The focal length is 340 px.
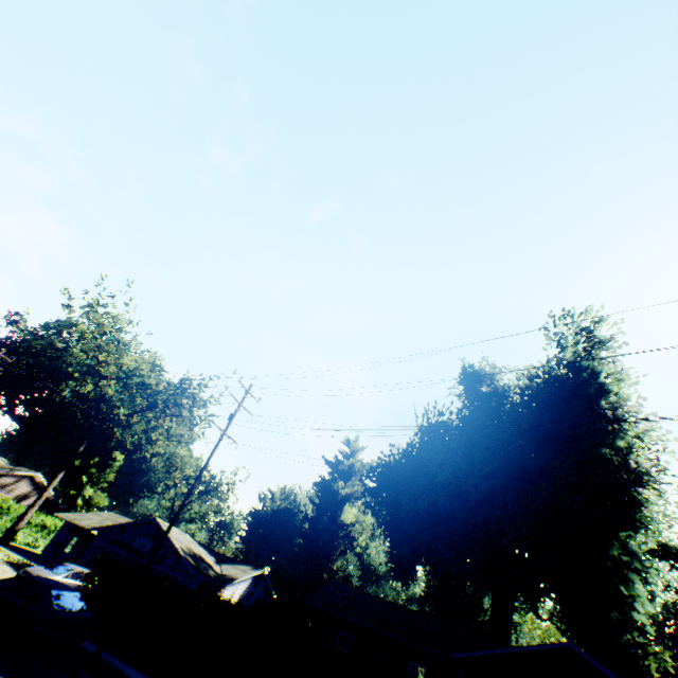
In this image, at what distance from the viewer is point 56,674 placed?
10.2m

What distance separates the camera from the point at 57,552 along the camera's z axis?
32938mm

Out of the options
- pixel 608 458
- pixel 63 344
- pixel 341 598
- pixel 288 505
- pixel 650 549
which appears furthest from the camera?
pixel 63 344

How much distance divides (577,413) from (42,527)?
55524mm

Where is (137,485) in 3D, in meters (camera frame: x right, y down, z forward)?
(-40.96, 29.78, 68.81)

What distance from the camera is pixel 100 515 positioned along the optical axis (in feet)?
124

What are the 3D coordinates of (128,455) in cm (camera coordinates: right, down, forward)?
(-4129, 2278, 6656)

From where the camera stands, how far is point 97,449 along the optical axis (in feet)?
206

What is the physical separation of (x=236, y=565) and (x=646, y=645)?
115ft

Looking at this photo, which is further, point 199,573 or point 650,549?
point 650,549

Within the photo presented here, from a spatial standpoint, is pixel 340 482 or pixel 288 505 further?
pixel 288 505

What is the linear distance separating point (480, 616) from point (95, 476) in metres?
69.5

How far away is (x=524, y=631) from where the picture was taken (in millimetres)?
60844

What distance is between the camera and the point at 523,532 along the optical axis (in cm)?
2675

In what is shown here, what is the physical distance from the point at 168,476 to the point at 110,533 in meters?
24.5

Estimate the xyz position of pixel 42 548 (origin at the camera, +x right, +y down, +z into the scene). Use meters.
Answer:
(-33.63, 23.76, 38.50)

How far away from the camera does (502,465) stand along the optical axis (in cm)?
2478

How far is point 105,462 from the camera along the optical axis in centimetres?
6309

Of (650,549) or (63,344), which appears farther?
(63,344)

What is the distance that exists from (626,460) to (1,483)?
6194cm

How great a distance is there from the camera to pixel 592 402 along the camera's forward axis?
22797 millimetres

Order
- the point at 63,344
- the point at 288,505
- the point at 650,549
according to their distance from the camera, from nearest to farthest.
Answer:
the point at 650,549
the point at 288,505
the point at 63,344

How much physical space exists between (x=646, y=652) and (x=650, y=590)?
927cm
